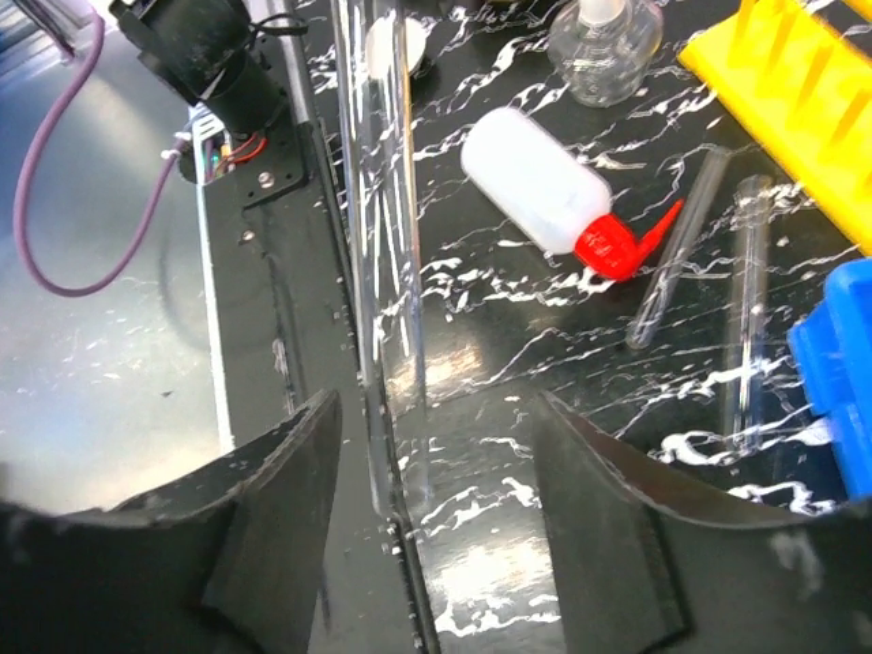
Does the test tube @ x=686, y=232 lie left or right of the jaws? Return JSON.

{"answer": "right"}

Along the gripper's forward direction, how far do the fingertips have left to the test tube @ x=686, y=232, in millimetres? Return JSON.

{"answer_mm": 198}

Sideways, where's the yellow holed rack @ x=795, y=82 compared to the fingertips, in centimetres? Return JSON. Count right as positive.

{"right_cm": 22.9}

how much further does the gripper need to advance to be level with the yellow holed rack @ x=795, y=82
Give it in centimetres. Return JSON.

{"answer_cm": 25.8}

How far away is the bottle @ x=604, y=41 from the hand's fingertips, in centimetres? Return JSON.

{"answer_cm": 32.4}

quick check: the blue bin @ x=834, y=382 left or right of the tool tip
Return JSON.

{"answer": "right"}

